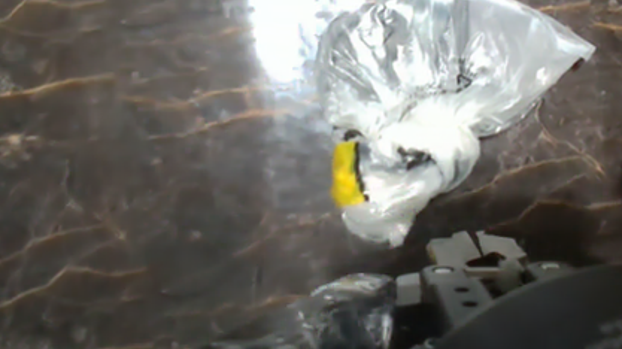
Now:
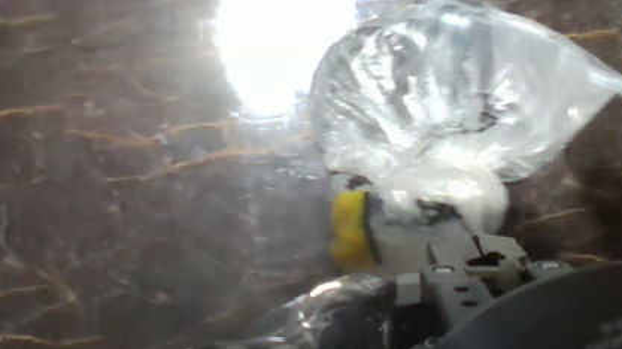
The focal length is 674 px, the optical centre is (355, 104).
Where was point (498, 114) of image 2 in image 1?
[472, 76]
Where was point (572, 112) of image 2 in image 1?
[539, 74]
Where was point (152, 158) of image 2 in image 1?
[187, 119]
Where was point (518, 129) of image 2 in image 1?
[489, 89]
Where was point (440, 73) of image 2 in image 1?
[424, 42]
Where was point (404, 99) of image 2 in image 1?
[393, 65]
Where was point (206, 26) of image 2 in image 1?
[231, 6]
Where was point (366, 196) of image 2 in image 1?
[356, 145]
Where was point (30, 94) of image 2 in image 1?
[87, 66]
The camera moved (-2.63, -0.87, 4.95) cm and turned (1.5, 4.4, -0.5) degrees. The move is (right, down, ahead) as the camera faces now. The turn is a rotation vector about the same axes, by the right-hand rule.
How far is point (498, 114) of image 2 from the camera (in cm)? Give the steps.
Match in image 1: (472, 76)
Lens distortion: small
Without the rotation = (472, 76) rotated by (-1.5, -4.4, 0.5) degrees = (419, 95)
Disparity in x = 419 − 498 = -79 px
Pixels from centre = 419 − 355 = 64 px
Depth = (focal length × move right − pixels from centre × move ahead) ÷ disparity = (674 × (-2.63) − 64 × 4.95) ÷ (-79) = (-1772.62 − 316.8) ÷ (-79) = -2089.42 ÷ (-79) = 26.4 cm
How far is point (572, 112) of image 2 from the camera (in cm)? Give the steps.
Match in image 1: (539, 74)
Lens distortion: small
Without the rotation = (539, 74) rotated by (-1.5, -4.4, 0.5) degrees = (484, 93)
Disparity in x = 484 − 572 = -88 px
Pixels from centre = 484 − 355 = 129 px
Depth = (focal length × move right − pixels from centre × move ahead) ÷ disparity = (674 × (-2.63) − 129 × 4.95) ÷ (-88) = (-1772.62 − 638.55) ÷ (-88) = -2411.17 ÷ (-88) = 27.4 cm
